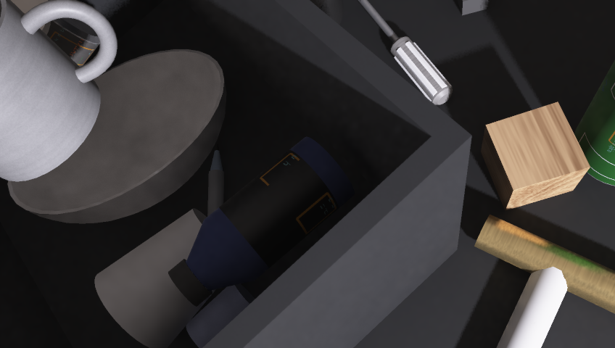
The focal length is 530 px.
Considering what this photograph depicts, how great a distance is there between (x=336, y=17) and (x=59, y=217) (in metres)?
0.289

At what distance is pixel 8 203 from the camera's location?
1.701 feet

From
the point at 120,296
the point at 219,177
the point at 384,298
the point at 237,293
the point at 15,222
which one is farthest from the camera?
the point at 15,222

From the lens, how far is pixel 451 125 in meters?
0.211

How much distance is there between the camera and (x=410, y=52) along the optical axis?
452 mm

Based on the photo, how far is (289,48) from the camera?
30.4 cm

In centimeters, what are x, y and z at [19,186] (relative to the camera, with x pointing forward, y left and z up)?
(42.8, 23.2, -1.0)

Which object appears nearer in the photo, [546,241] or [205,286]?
[205,286]

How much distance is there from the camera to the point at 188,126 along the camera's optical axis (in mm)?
488

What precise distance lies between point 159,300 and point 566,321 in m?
0.287

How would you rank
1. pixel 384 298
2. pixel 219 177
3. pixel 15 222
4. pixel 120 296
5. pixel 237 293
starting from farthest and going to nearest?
pixel 15 222, pixel 219 177, pixel 237 293, pixel 120 296, pixel 384 298

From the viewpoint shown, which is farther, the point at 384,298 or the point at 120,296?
the point at 120,296

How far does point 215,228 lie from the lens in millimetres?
340

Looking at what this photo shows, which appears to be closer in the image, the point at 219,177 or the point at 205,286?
the point at 205,286

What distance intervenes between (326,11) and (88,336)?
1.139 feet

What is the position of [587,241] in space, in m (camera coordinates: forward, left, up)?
(0.389, -0.204, -0.049)

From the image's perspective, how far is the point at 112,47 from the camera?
31.5cm

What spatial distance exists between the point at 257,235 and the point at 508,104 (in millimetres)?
241

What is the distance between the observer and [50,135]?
1.009 feet

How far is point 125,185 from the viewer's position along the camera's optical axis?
460mm

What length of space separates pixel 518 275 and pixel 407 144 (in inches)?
7.86

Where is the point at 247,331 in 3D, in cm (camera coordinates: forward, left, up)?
(20.2, 2.3, -6.0)

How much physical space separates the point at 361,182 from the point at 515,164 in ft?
0.407
